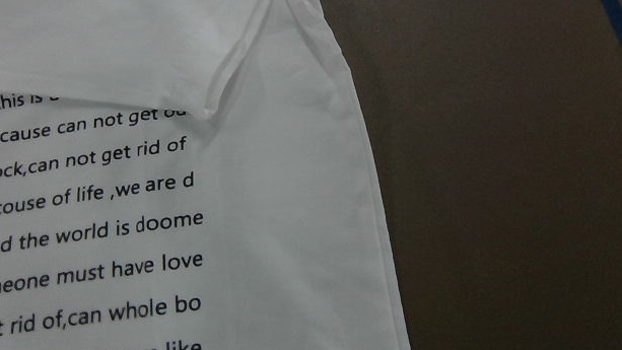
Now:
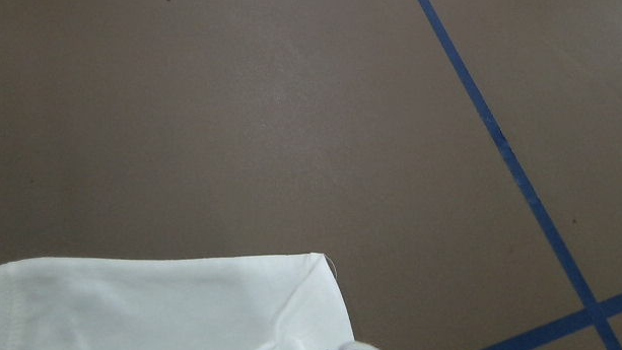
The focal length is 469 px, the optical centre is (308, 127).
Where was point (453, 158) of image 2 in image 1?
out of view
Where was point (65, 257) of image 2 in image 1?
out of view
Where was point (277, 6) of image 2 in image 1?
out of view
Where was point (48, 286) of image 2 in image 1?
out of view
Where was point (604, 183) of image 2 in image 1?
out of view
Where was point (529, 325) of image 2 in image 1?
out of view
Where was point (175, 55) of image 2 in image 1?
out of view
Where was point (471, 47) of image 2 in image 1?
out of view
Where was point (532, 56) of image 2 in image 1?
out of view
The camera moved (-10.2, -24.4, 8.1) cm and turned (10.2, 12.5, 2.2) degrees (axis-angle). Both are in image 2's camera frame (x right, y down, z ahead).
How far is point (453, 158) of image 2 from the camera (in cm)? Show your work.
In image 1: out of view, so can't triangulate
Estimated depth ~ 34.2 cm
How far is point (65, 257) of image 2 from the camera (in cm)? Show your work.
In image 1: out of view, so can't triangulate
Estimated depth ~ 28.4 cm
